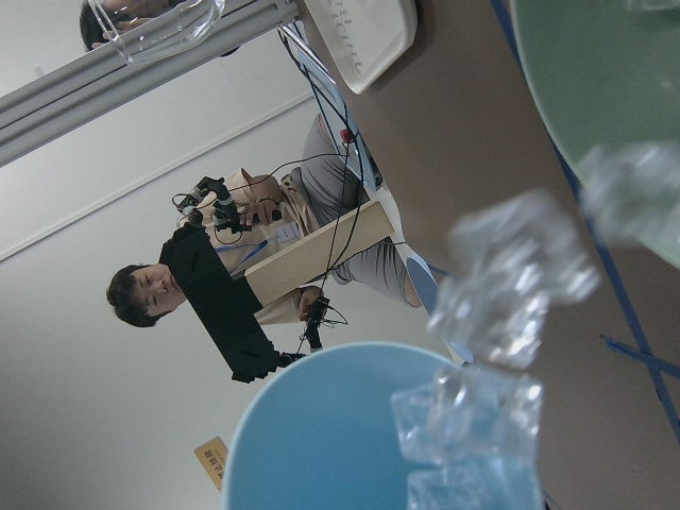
What's the depth to the spot at pixel (649, 281)?
About 25.9 centimeters
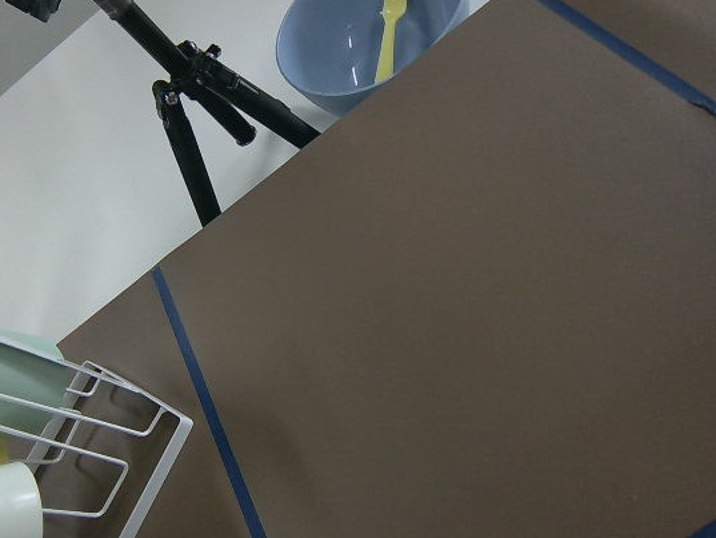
What's the depth to the spot at pixel (370, 525)?
About 37.8 centimeters
